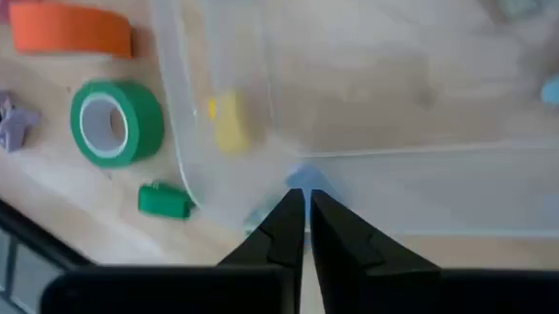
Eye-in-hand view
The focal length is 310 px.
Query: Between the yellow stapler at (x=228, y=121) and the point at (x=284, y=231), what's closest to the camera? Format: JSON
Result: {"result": "point at (x=284, y=231)"}
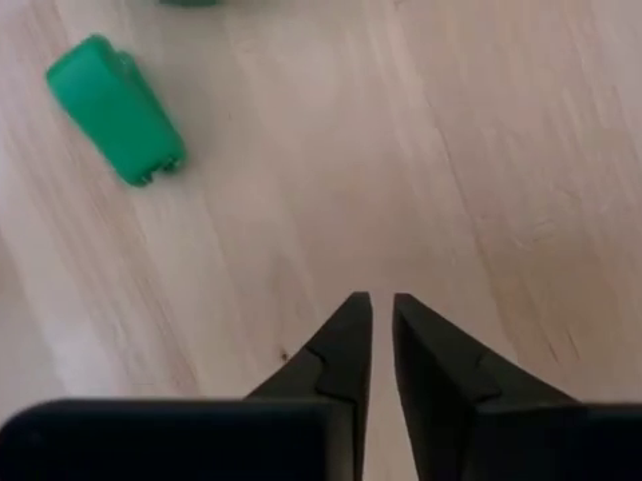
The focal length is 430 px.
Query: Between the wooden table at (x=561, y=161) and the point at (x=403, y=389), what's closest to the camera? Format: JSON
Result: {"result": "point at (x=403, y=389)"}
